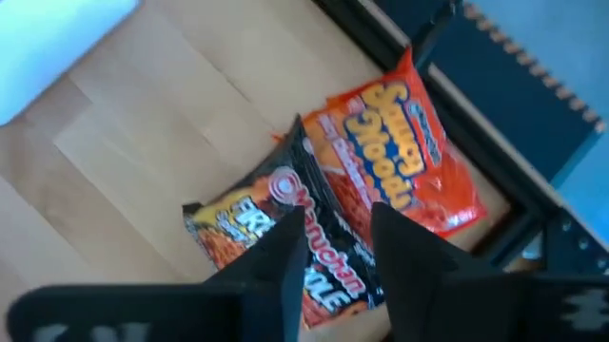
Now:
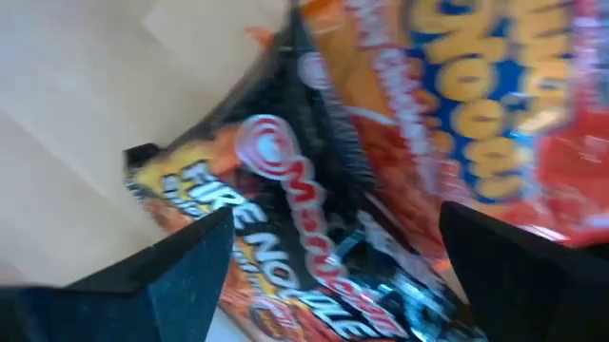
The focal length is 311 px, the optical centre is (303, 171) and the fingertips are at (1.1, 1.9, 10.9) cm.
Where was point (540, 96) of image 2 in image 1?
[407, 157]
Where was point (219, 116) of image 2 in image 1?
[256, 172]
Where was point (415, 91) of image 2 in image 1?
[353, 157]
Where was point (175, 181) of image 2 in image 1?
[226, 213]
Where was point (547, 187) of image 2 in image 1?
[423, 202]
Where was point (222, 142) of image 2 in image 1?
[259, 185]
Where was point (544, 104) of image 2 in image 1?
[410, 161]
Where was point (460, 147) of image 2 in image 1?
[377, 182]
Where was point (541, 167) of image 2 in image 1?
[417, 191]
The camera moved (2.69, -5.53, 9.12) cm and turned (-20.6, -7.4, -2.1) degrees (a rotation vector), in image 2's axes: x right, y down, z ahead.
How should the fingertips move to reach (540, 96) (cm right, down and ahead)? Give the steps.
Match in image 1: (407, 157)
Lens distortion: small
Corrected for the turn = (407, 157) rotated by (20.6, 7.4, 2.1) degrees = (469, 39)
Disparity in x = 469 - 540 = -71 px
Pixels from centre = 469 - 303 = 166 px
Depth = (focal length * move right - pixels from centre * move ahead) / disparity = (311 * 2.69 - 166 * 9.12) / (-71) = (836.59 - 1513.92) / (-71) = -677.33 / (-71) = 9.5 cm
Right of the camera = (x - centre x) * depth / focal length = (540 - 303) * 9.5 / 311 = 7.2 cm
Down from the camera = (y - centre y) * depth / focal length = (96 - 171) * 9.5 / 311 = -2.3 cm
From the fingertips = (right, down, depth) - fingertips = (7.2, -2.3, 9.5) - (1.1, 1.9, 10.9) = (6.1, -4.2, -1.4) cm
Is that point where the fingertips would close? no
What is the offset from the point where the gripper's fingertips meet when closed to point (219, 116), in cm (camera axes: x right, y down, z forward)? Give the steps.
Match in image 1: (256, 172)
Lens distortion: small
Corrected for the turn = (256, 172) rotated by (20.6, 7.4, 2.1) degrees = (297, 55)
Disparity in x = 297 - 219 = 78 px
Pixels from centre = 297 - 303 = -6 px
Depth = (focal length * move right - pixels from centre * move ahead) / disparity = (311 * 2.69 - (-6) * 9.12) / 78 = (836.59 - (-54.72)) / 78 = 891.31 / 78 = 11.4 cm
Right of the camera = (x - centre x) * depth / focal length = (219 - 303) * 11.4 / 311 = -3.1 cm
Down from the camera = (y - centre y) * depth / focal length = (116 - 171) * 11.4 / 311 = -2.0 cm
From the fingertips = (right, down, depth) - fingertips = (-3.1, -2.0, 11.4) - (1.1, 1.9, 10.9) = (-4.2, -3.9, 0.5) cm
Is that point where the fingertips would close? no
